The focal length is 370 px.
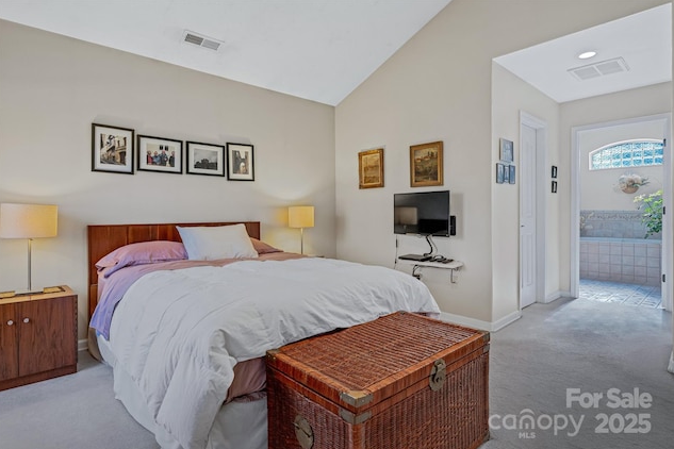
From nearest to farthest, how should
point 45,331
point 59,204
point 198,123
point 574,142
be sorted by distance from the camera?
point 45,331 < point 59,204 < point 198,123 < point 574,142

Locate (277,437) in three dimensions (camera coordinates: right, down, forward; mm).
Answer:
(-263, 941, 1628)

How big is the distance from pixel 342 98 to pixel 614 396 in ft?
14.0

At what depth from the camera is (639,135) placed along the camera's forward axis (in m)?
6.20

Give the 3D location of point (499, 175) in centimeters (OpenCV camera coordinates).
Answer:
(161, -49, 366)

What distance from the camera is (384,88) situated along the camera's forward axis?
179 inches

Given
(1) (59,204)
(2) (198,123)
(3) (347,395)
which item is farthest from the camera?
(2) (198,123)

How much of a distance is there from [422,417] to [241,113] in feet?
12.3

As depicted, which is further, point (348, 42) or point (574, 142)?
point (574, 142)

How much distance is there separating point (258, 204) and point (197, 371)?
309cm

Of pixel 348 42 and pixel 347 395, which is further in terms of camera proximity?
pixel 348 42

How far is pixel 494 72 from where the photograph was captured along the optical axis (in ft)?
11.9

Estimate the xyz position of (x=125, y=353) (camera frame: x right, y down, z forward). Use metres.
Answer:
(-1.19, 0.73, 2.08)

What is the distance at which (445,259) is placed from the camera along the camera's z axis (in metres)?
3.88

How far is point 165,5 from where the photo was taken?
9.97 ft

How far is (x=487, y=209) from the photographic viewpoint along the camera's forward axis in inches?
141

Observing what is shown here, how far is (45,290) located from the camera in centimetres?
282

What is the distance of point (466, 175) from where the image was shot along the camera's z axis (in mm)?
3743

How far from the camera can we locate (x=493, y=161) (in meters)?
3.59

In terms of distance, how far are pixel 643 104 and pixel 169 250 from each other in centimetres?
540

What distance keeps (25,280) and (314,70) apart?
3502 mm

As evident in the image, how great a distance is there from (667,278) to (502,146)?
250 cm
